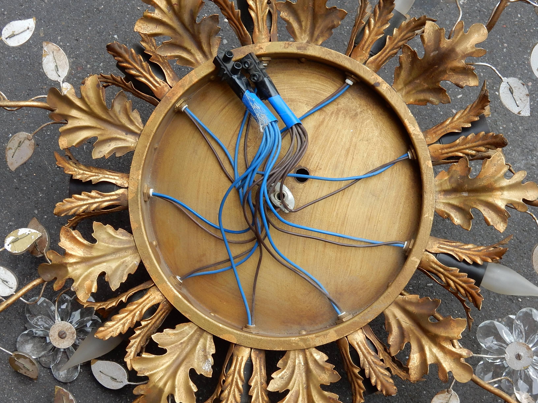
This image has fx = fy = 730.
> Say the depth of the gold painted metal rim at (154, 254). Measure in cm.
76.3 centimetres
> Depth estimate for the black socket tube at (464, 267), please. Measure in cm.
77.4 centimetres
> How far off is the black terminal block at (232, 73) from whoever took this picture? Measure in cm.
73.9 centimetres
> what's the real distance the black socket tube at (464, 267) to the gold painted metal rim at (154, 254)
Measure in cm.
32.7 centimetres
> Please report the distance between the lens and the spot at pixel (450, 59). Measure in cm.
73.9 centimetres
